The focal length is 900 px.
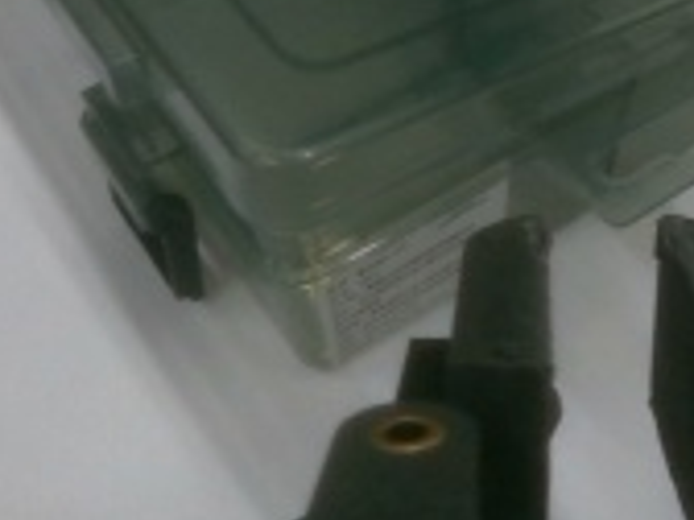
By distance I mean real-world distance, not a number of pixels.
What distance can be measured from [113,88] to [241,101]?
30 mm

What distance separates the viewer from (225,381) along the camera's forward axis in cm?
15.6

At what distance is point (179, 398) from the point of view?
0.508 ft

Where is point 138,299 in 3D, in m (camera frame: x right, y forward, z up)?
(-0.035, 0.167, -0.007)

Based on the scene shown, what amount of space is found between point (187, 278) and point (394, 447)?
0.09 meters

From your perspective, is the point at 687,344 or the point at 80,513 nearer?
the point at 687,344

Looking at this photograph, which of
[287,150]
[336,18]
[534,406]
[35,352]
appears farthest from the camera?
[35,352]

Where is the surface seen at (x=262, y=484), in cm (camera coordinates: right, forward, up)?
(-1.2, 14.5, -3.5)

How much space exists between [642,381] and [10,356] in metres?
0.11

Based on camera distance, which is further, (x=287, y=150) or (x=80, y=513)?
(x=80, y=513)

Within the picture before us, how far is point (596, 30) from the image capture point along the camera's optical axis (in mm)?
130

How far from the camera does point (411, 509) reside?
0.208ft

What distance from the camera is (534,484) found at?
7.7cm

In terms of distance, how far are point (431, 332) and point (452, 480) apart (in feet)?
0.29

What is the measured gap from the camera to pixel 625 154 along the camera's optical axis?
13.6cm

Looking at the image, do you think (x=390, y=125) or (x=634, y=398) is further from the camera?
(x=634, y=398)

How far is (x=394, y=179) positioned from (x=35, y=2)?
0.12m

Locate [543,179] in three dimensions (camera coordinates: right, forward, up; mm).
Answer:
(31, 141, 13)

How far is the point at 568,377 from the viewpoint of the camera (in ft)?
0.49

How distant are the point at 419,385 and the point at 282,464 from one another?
0.223 feet

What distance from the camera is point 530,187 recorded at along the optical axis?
0.14 m

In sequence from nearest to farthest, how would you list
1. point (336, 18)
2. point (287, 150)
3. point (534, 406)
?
point (534, 406), point (287, 150), point (336, 18)

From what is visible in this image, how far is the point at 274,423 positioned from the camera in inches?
5.94
